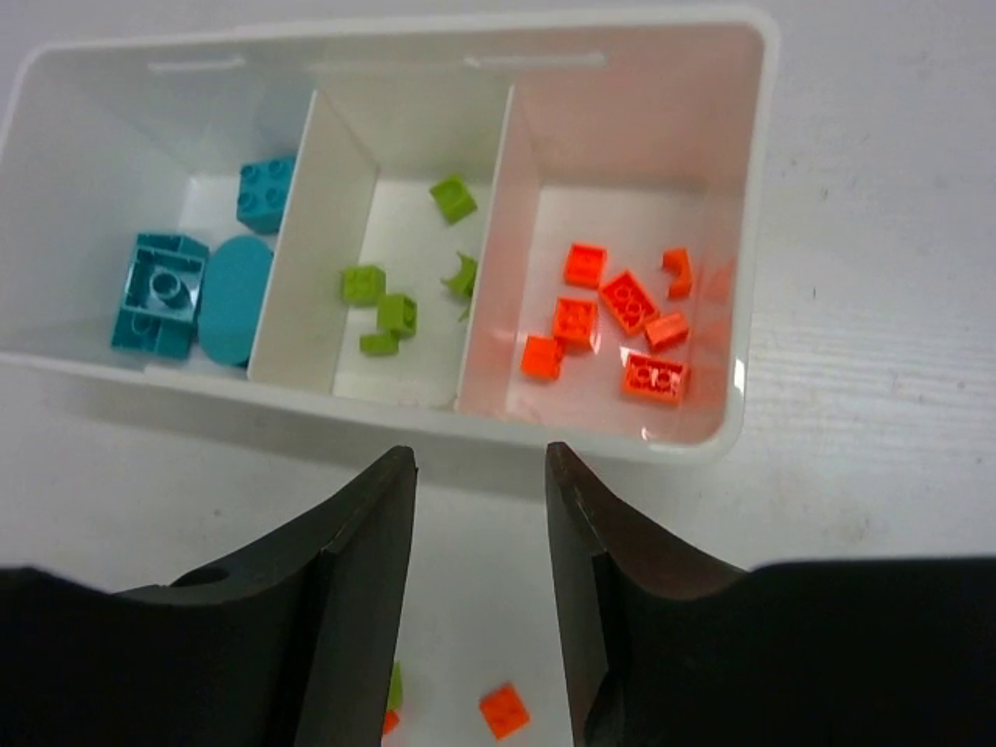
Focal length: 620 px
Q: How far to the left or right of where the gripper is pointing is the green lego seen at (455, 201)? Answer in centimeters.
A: left 1.6 cm
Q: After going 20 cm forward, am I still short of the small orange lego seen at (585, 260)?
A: no
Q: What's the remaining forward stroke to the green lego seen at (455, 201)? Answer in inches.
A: 6.7 in
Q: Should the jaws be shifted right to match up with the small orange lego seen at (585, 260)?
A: yes
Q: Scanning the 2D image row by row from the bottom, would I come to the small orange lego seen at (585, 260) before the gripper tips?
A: no
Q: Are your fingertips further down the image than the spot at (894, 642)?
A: no
